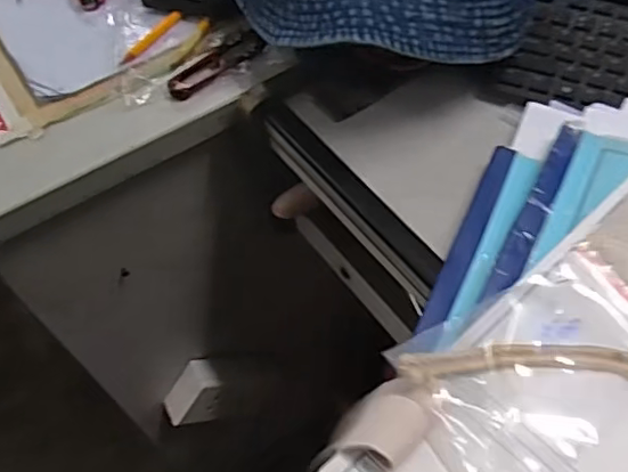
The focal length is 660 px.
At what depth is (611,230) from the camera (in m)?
0.349

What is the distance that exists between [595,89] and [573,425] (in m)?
0.273

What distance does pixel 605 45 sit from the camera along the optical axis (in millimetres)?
481

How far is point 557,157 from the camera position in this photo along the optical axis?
1.322 feet

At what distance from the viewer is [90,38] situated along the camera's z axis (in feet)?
1.881

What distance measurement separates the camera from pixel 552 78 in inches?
18.29

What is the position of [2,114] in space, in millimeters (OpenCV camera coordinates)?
(-236, -95, 532)

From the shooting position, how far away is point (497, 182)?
16.29 inches

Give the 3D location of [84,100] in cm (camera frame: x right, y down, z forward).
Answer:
(-17.6, -10.8, 53.6)

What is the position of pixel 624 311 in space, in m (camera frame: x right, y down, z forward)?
(0.156, 0.037, 0.315)

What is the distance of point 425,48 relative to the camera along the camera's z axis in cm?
40.9

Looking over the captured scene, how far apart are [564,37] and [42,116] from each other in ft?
1.338

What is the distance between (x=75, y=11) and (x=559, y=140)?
0.433m

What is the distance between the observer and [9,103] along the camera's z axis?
0.538 m

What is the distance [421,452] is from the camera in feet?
0.901

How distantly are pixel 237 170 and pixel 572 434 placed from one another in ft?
1.327

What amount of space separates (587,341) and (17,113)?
446 millimetres
